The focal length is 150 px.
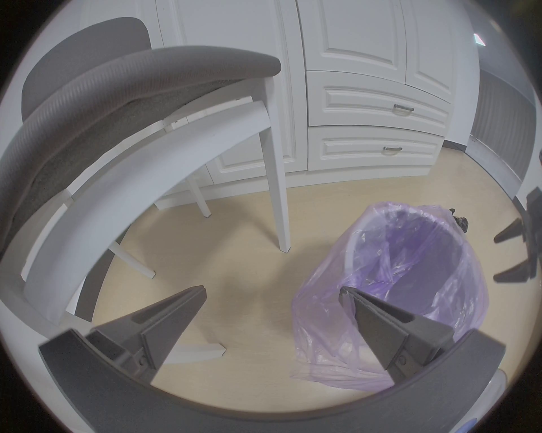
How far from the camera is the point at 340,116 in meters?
0.42

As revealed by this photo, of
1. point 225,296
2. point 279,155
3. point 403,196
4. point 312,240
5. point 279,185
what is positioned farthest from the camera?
point 403,196

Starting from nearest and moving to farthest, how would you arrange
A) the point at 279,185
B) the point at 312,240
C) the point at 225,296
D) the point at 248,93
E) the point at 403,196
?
the point at 248,93, the point at 279,185, the point at 225,296, the point at 312,240, the point at 403,196

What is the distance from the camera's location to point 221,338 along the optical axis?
293 millimetres

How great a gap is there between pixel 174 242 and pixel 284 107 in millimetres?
646

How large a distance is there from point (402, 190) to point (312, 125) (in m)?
0.53

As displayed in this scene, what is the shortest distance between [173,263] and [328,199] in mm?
650

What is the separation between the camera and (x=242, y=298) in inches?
14.32

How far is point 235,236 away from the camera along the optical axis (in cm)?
51.2

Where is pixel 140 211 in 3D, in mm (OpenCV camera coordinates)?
(-91, -4, 81)

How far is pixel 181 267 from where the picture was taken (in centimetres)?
44.8

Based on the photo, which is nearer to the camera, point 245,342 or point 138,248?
point 245,342

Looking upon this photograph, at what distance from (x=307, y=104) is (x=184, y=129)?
0.46 m

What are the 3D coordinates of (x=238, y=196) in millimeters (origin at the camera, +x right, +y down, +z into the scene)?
(-150, -94, 665)

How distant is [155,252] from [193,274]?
0.792 feet

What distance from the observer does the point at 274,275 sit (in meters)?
0.40

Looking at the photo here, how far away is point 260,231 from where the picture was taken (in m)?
0.51

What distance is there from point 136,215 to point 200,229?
51.8 cm

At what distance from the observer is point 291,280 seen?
1.247 feet

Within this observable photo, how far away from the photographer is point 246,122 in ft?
0.49

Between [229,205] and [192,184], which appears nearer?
[192,184]

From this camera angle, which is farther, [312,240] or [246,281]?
[312,240]

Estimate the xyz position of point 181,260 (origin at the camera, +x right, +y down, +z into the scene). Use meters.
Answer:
(-0.326, 0.158, 0.470)
